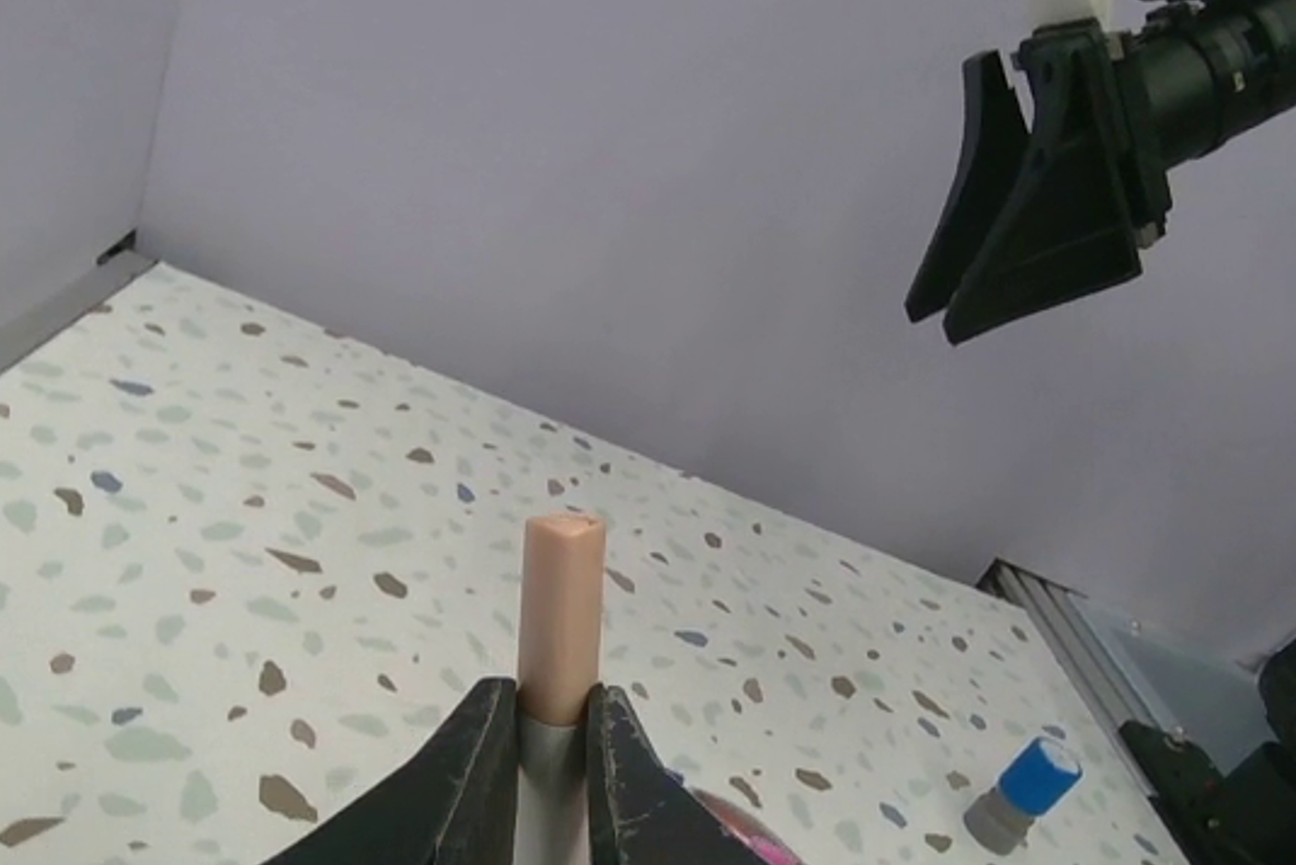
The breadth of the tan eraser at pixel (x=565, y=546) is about 1.2 centimeters.
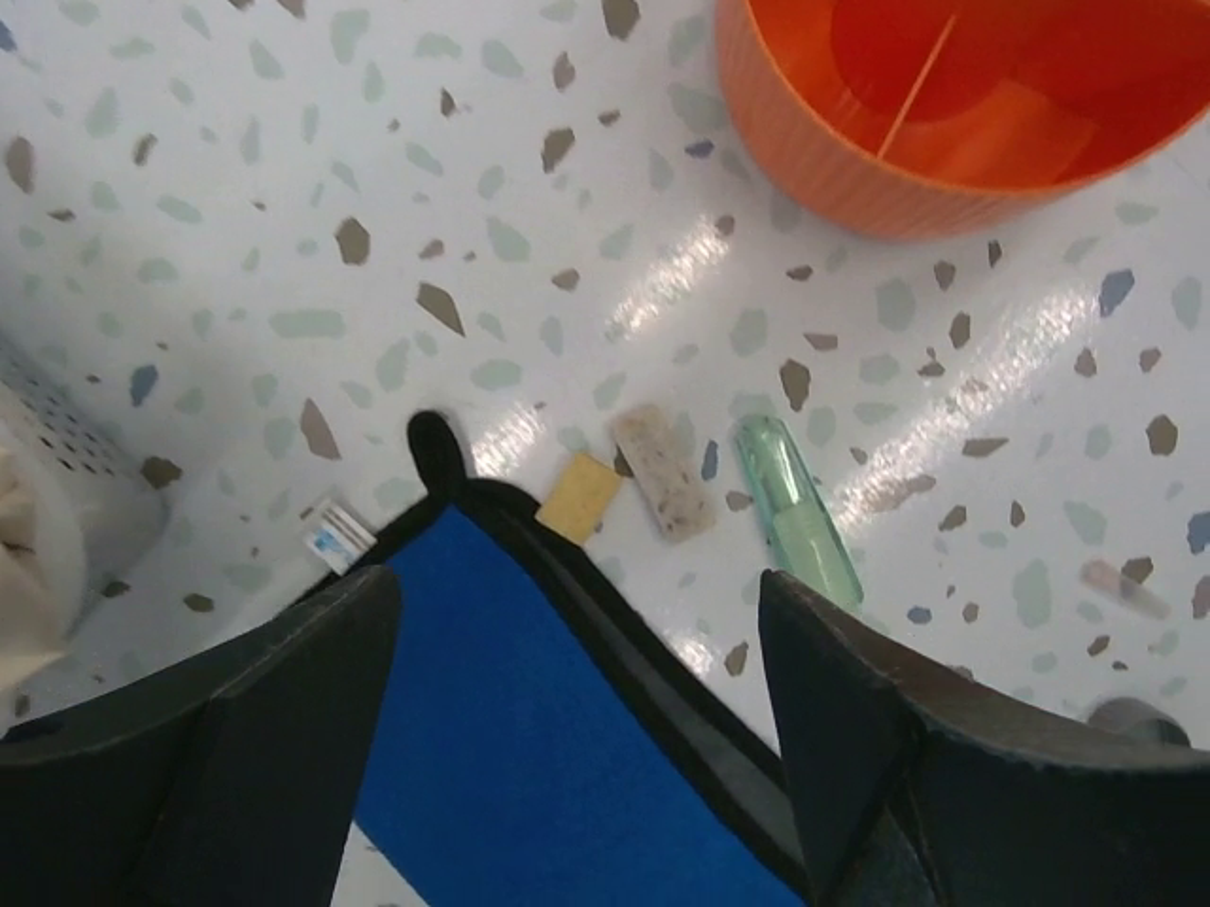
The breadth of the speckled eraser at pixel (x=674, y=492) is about 2.0 centimeters.
